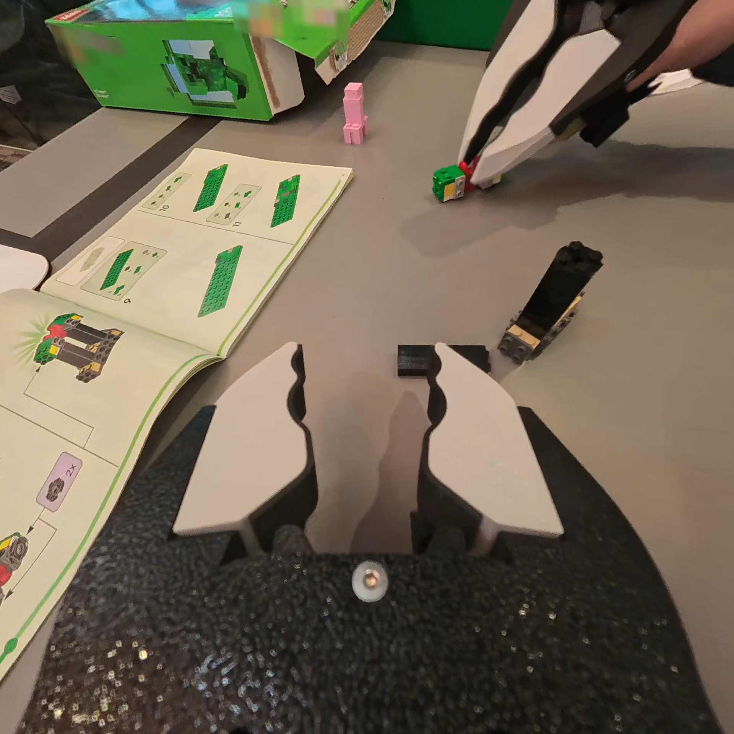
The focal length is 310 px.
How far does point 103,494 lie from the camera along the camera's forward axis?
0.151 m

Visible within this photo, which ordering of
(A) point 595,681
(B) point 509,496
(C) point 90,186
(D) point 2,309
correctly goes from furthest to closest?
(C) point 90,186
(D) point 2,309
(B) point 509,496
(A) point 595,681

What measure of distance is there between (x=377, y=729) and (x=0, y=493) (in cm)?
23.0

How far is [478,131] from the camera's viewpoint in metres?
0.215

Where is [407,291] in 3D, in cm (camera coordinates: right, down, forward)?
(2.7, -5.0, 20.4)

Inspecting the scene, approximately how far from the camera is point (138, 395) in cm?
16.3

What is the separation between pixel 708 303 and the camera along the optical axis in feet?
0.585

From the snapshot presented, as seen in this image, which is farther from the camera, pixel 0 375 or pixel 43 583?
pixel 0 375

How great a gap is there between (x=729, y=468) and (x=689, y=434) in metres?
0.018

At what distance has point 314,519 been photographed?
143 mm

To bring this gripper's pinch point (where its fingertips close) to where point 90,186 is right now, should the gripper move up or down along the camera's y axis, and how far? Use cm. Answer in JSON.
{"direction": "up", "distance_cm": 17.1}

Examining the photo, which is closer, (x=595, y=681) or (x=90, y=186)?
(x=595, y=681)

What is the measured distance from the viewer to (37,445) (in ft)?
0.546

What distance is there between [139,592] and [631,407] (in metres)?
0.200

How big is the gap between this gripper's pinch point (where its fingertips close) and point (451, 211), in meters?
0.160

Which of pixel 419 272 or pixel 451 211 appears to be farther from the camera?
pixel 451 211

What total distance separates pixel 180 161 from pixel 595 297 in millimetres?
393

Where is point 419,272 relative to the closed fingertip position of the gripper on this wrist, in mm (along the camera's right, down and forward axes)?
(36, -56, 67)

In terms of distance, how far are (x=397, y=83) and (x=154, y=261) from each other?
33.6cm

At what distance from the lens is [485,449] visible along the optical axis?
0.256 ft

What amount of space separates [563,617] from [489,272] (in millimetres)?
195

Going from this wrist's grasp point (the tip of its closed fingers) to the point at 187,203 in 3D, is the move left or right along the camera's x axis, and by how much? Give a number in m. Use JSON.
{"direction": "left", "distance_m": 0.159}

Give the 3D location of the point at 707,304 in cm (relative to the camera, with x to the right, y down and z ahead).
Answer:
(19.6, -3.6, 17.8)

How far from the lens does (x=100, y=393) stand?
168mm

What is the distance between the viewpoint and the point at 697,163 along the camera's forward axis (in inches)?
9.38

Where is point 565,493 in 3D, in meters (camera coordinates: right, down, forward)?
(0.043, 0.028, 0.068)

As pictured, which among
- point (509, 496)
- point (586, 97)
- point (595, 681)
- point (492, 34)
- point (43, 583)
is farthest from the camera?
point (492, 34)
